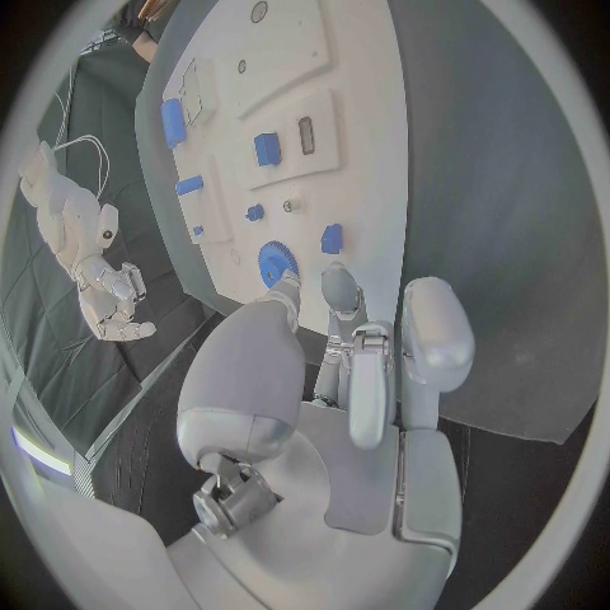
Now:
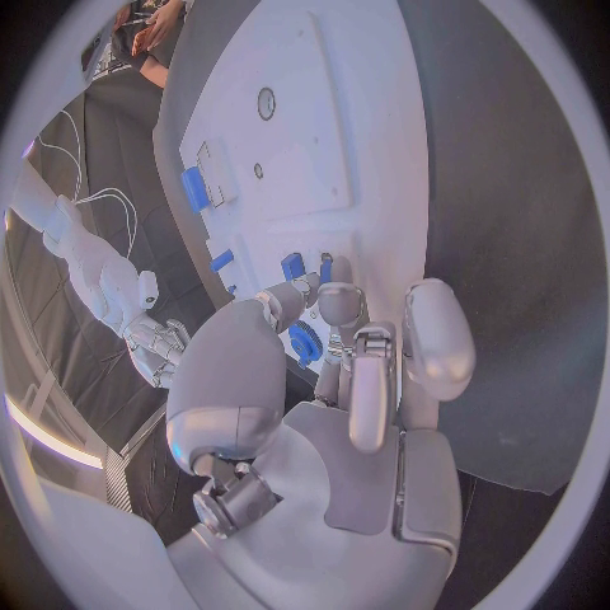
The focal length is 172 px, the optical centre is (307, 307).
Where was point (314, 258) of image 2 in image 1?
[291, 132]
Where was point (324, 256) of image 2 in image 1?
[302, 122]
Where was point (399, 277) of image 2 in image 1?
[383, 127]
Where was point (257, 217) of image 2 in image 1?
[233, 121]
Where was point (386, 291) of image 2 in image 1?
[371, 149]
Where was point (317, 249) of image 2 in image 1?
[294, 120]
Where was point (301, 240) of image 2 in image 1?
[278, 119]
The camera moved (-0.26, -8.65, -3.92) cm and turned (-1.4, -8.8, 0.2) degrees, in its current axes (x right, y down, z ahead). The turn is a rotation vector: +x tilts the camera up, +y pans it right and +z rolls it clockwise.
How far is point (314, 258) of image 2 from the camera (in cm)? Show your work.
Same point in image 1: (291, 132)
Lens distortion: too large to triangulate
Depth ≈ 15.5 cm
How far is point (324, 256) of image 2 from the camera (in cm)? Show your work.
Same point in image 1: (302, 122)
Lens distortion: too large to triangulate
Depth ≈ 14.4 cm
